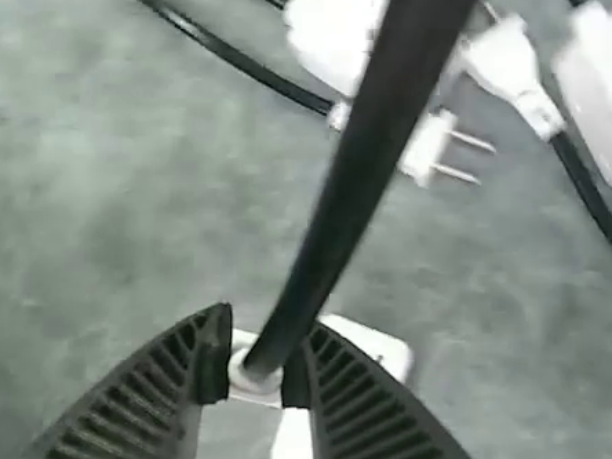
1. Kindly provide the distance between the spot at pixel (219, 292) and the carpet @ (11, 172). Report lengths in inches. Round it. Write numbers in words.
three inches
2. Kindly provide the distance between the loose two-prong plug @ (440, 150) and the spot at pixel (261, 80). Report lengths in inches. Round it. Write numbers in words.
three inches
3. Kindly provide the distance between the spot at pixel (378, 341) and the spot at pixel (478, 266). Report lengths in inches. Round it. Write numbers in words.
two inches
